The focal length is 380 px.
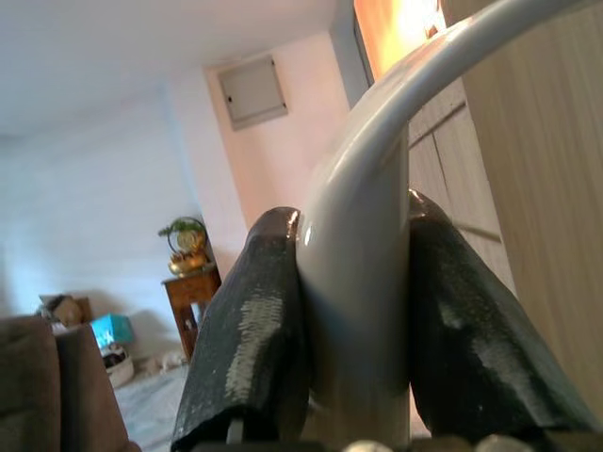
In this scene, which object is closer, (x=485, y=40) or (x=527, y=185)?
(x=485, y=40)

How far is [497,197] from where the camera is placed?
847mm

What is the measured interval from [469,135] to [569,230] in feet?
0.981

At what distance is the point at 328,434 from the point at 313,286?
31mm

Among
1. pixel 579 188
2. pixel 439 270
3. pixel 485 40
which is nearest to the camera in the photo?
pixel 439 270

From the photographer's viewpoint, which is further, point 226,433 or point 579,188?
point 579,188

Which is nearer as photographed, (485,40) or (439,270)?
(439,270)

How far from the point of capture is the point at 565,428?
2.73 inches

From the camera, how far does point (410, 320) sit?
0.068 metres

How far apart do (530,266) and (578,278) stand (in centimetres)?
9.9

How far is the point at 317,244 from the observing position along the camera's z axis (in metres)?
0.064

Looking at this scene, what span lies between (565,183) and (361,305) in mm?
937

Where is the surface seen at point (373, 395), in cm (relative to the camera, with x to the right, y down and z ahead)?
(1.3, 3.3, 7.0)

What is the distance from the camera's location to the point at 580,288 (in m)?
0.829

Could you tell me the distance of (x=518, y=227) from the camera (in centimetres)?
84.0

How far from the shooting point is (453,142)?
1.053 m

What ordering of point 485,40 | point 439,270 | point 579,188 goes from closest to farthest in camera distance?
point 439,270
point 485,40
point 579,188

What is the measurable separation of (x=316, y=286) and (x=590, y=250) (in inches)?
38.41

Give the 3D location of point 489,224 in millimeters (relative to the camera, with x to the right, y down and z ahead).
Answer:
(457, 14, 921)

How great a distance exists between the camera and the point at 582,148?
31.64 inches

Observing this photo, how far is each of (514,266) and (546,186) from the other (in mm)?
187

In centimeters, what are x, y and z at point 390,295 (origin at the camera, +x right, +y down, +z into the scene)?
(1.5, 1.3, 6.6)

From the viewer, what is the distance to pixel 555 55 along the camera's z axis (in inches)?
32.16
